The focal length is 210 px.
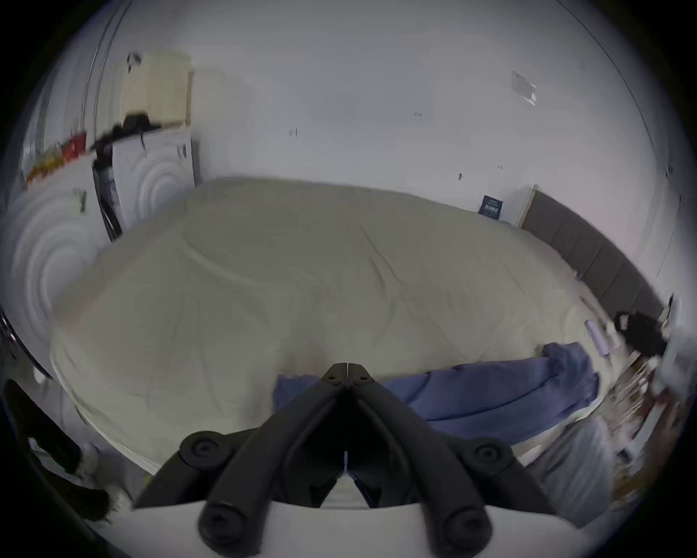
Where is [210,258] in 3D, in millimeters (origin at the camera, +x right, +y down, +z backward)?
(-288, -45, -365)

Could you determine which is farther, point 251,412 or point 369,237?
point 369,237

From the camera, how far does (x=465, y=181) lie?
1.032m

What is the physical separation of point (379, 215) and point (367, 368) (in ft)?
1.784

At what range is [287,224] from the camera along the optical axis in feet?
1.705

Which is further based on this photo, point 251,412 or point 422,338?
point 422,338

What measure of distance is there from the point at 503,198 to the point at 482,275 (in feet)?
3.424

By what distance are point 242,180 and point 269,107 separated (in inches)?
17.13

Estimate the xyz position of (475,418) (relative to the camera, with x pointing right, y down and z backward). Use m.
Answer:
(0.167, 0.184, -0.199)

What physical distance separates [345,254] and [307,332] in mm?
217

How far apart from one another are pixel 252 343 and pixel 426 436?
253 millimetres

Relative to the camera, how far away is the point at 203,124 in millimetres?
784

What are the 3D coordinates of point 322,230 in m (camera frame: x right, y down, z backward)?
(-0.067, -0.127, -0.518)

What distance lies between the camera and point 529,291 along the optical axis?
0.477m

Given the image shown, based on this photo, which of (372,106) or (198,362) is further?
(372,106)

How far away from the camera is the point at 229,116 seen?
0.791 meters

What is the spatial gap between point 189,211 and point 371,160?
2.973ft

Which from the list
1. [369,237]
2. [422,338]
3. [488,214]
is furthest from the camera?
[488,214]

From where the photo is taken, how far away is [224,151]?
918mm

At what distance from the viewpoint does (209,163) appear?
94.9cm

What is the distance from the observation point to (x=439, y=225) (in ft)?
2.351

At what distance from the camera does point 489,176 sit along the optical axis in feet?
3.241

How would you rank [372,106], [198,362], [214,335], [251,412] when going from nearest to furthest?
[251,412] < [198,362] < [214,335] < [372,106]
